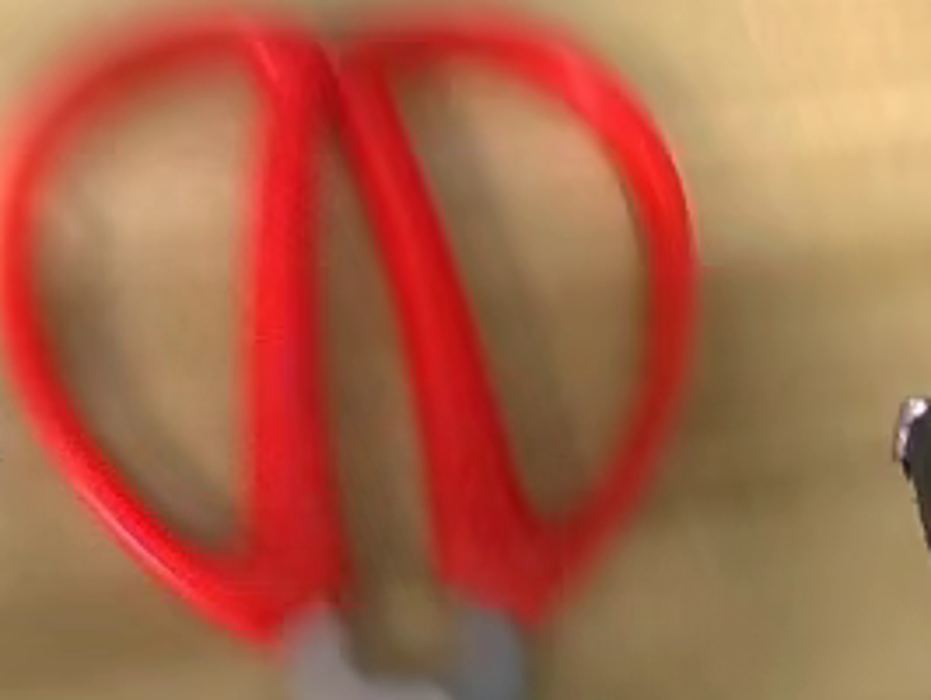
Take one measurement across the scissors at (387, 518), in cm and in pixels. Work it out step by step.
Physical span ≈ 6.4 cm
Opposite edges: (213, 621), (690, 340)
Apparent span = √((690 − 213)² + (621 − 340)²) = 554 px
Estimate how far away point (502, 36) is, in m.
0.173
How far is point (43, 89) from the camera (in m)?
0.167
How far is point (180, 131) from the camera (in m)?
0.171
